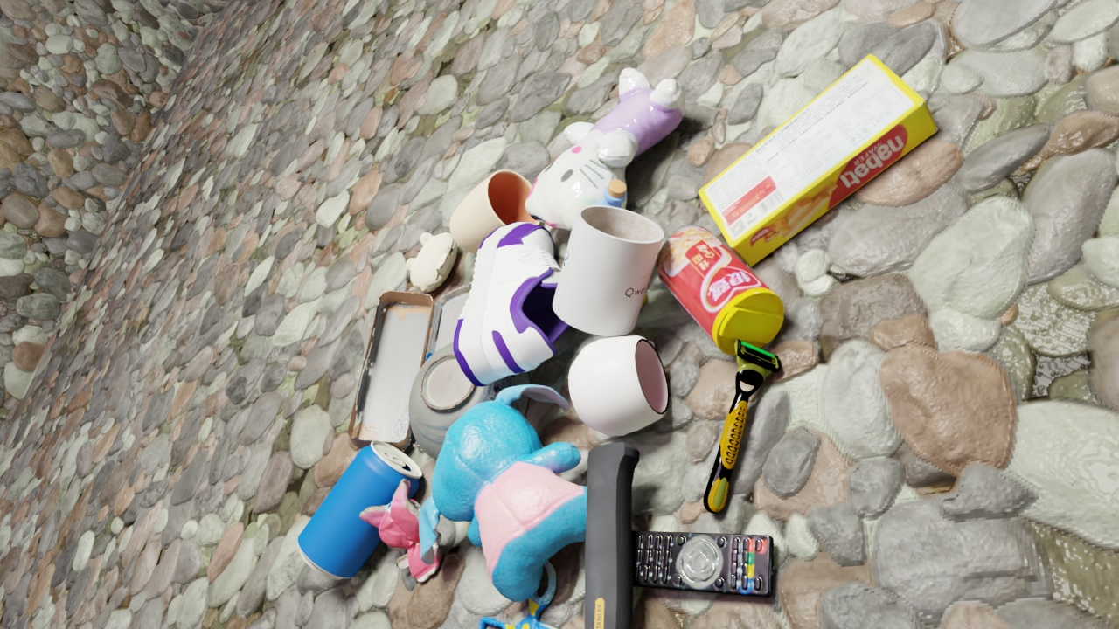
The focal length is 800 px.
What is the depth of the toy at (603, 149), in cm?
91.2
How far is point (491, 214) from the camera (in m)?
0.98
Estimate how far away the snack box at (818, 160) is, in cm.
74.0
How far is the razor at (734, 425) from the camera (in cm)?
66.7
